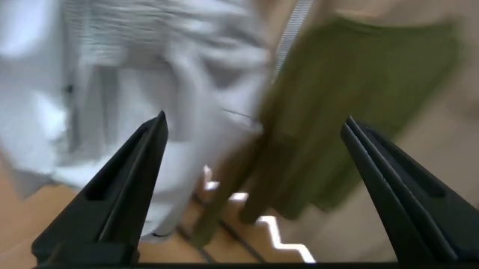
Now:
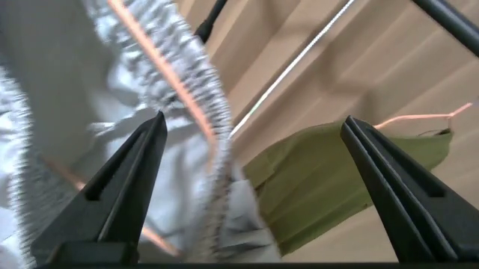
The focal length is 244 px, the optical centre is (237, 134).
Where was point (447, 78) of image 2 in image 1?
out of view
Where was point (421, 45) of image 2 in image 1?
out of view
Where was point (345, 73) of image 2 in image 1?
[350, 10]
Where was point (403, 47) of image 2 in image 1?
out of view
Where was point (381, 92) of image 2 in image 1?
[390, 16]
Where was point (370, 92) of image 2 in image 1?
[379, 20]
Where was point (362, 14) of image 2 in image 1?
out of view
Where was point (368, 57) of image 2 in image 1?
out of view
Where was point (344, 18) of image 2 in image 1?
out of view
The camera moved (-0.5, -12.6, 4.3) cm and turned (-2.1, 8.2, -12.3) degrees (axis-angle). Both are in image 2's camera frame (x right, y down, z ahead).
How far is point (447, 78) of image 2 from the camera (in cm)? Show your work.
Match in image 1: out of view, so can't triangulate
Depth by eye ≈ 48.1 cm
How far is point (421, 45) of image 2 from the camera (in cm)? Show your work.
Match in image 1: out of view, so can't triangulate
Depth by eye ≈ 47.9 cm
